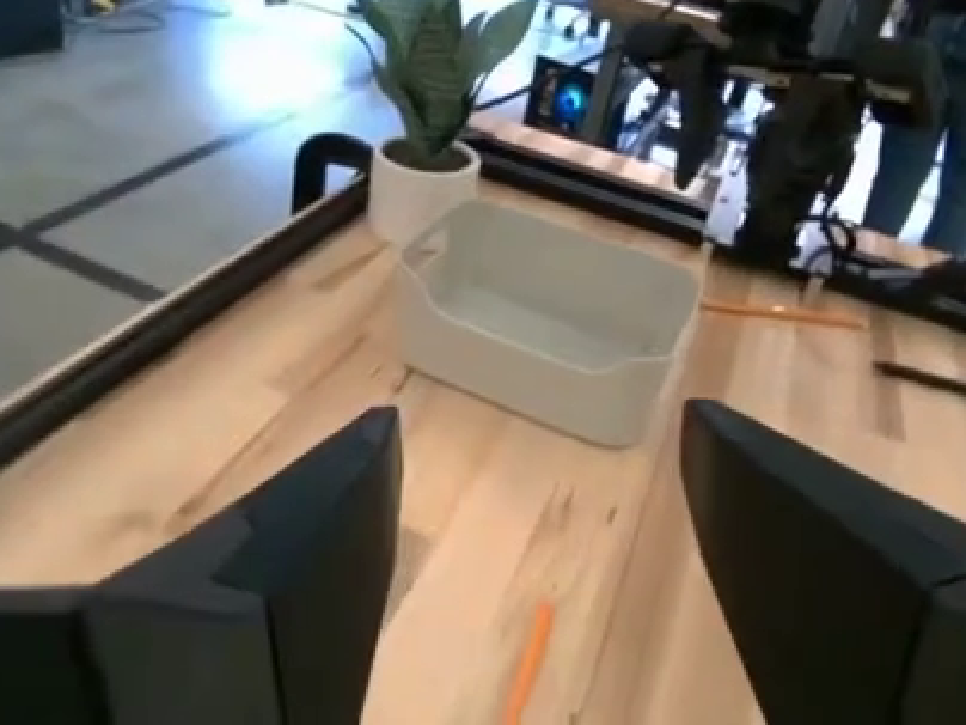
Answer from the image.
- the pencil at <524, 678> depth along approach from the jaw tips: 18.7cm.
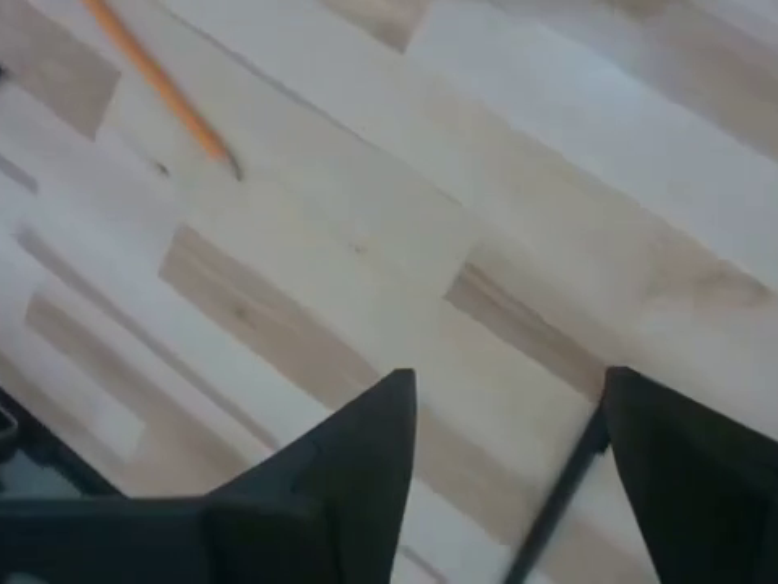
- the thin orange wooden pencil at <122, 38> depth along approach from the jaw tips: 22.5cm.
